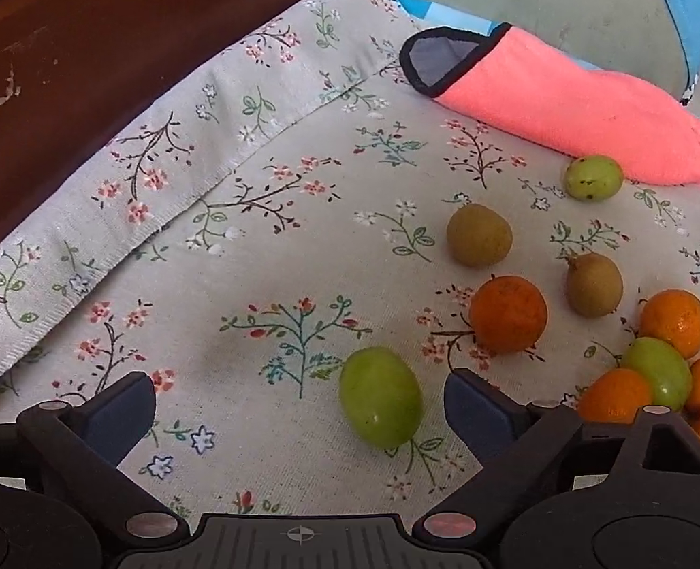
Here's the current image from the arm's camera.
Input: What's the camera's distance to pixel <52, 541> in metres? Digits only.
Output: 0.052
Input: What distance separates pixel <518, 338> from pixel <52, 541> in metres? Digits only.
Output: 0.173
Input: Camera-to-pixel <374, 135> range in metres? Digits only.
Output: 0.284
